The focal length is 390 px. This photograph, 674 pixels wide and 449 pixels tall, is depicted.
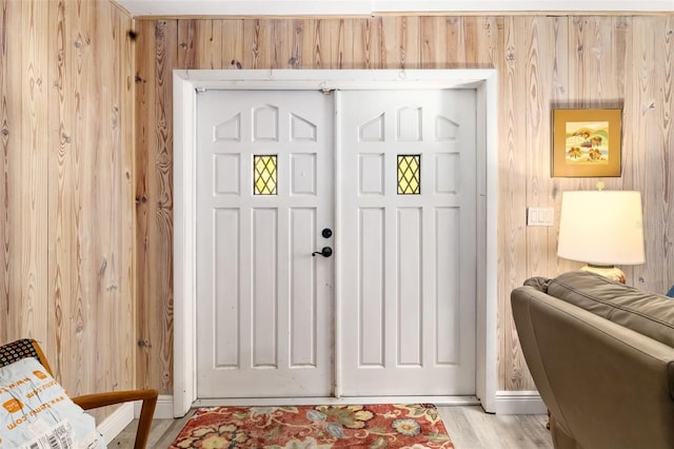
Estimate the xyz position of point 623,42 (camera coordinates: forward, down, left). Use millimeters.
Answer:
(2371, -1097, -1734)

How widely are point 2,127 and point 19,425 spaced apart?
3.53 feet

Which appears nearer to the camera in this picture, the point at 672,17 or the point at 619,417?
the point at 619,417

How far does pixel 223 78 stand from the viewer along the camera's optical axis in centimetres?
235

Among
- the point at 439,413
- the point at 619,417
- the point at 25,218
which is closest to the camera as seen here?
the point at 619,417

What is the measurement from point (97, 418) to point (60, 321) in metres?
0.61

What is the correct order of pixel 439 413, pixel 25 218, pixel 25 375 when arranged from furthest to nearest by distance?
pixel 439 413
pixel 25 218
pixel 25 375

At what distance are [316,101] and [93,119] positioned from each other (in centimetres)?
124

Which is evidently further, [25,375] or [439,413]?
[439,413]

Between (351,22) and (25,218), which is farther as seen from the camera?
(351,22)

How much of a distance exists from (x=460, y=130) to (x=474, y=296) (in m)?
1.06

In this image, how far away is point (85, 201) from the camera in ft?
6.40

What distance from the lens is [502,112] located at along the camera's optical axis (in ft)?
7.78

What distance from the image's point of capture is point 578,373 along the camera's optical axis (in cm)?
108

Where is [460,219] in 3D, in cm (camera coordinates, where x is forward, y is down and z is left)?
(249, -3, -78)

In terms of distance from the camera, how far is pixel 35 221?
5.33 ft

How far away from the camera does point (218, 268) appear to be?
2480 mm

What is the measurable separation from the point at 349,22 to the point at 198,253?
1696 mm

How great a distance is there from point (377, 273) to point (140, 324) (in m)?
1.48

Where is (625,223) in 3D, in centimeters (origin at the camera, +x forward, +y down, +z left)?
(194, 0, -142)

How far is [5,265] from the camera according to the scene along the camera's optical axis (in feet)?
4.85

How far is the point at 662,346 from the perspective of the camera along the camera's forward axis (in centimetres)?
84

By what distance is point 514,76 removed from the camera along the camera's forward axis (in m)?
2.36
